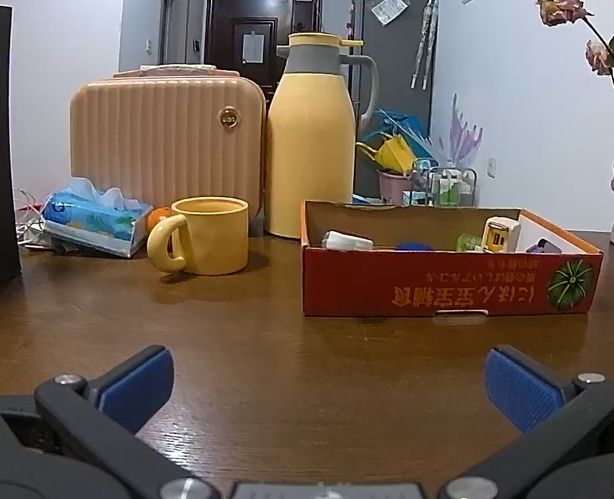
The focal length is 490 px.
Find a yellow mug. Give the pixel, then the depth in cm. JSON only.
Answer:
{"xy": [205, 234], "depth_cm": 56.2}

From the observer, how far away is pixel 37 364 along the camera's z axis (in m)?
0.357

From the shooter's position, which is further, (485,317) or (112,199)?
(112,199)

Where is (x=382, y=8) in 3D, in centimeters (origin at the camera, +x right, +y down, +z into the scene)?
(49.4, -161.9, 298.5)

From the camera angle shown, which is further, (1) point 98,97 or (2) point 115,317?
(1) point 98,97

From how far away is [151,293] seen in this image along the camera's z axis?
516mm

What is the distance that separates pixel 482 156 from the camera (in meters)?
2.196

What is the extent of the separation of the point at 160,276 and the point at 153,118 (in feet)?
0.844

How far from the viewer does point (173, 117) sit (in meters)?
0.683

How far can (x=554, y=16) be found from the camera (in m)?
0.576

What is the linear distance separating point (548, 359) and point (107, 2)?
301.7 cm

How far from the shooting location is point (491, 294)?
18.64 inches

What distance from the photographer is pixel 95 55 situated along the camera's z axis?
261.2 centimetres

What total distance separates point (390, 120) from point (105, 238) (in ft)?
8.141

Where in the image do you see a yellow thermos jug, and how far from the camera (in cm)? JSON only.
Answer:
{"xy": [311, 137], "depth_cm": 70.2}

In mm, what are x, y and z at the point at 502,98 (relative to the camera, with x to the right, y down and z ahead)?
(849, -656, 1948)

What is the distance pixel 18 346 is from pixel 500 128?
201.7 cm

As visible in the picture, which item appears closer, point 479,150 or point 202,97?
point 202,97

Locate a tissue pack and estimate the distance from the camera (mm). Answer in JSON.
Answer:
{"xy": [96, 219], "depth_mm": 601}

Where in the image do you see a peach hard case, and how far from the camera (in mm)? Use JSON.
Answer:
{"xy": [166, 146], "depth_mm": 694}

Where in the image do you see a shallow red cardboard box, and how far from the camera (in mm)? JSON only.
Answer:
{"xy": [447, 293], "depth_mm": 472}

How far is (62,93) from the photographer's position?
104.94 inches
